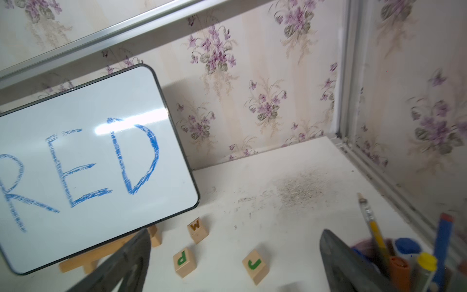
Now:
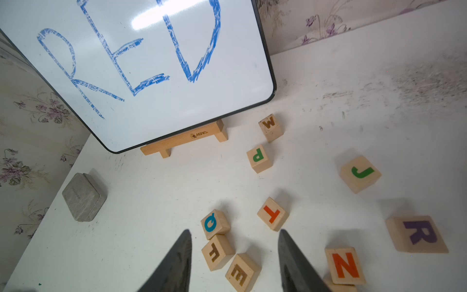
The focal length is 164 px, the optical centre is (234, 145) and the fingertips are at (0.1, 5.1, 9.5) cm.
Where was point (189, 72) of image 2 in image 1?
[130, 187]
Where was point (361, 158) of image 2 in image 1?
[254, 251]
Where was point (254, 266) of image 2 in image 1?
out of view
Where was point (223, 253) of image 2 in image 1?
out of view
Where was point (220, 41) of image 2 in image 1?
[158, 166]
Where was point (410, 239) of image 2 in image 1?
out of view
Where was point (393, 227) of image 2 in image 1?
out of view
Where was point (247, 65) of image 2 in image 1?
[177, 182]
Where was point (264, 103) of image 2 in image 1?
[192, 208]
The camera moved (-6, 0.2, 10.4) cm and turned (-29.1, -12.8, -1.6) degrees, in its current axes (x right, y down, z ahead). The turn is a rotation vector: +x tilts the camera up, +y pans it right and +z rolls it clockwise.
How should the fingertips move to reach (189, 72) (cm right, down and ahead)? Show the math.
Match in image 1: (130, 187)
Lens distortion: small, but non-square pixels can throw off triangulation
Estimated depth ~ 26.8 cm
Right of the camera ~ -7.5 cm
Down from the camera ~ -11.1 cm
From the fingertips = (right, down, depth) - fingertips = (-7.5, -11.1, 26.8) - (0.1, 5.1, 9.5) = (-7.6, -16.2, 17.3) cm
Between the fingers? no
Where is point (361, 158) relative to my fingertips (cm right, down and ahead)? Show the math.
Match in image 1: (254, 251)
Lens distortion: small
Without the rotation = (254, 251) rotated by (29.1, 12.8, 1.6) degrees = (285, 159)
Shift in x = 285 - 361 = -76 px
Pixels from centre = 285 - 234 = 51 px
Depth = (focal length * move right - pixels from centre * move ahead) / shift = (164 * (-6) - 51 * 10.4) / (-76) = (-984 - 530.4) / (-76) = -1514.4 / (-76) = 19.9 cm
Right of the camera = (x - centre x) * depth / focal length = (361 - 234) * 19.9 / 164 = 15.4 cm
Down from the camera = (y - centre y) * depth / focal length = (158 - 145) * 19.9 / 164 = 1.6 cm
From the fingertips = (right, down, depth) - fingertips = (15.4, 1.6, 19.9) - (0.1, 5.1, 9.5) = (15.3, -3.5, 10.4) cm
Between the fingers? no
